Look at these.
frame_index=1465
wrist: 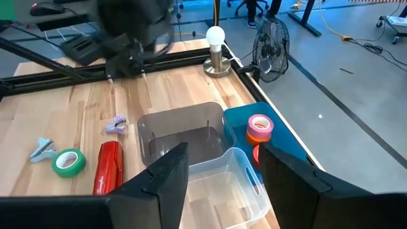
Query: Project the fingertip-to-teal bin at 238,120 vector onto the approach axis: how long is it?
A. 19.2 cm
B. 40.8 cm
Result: B
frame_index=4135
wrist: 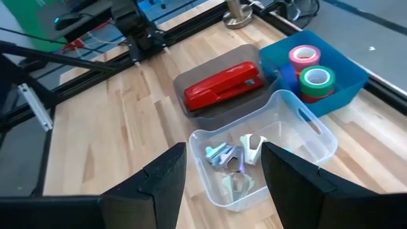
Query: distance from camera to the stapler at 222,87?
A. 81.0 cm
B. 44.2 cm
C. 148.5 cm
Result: B
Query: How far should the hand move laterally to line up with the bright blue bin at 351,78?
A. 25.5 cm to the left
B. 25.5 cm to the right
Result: B
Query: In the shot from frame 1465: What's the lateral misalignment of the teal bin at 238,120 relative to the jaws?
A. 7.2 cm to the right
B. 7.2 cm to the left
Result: A
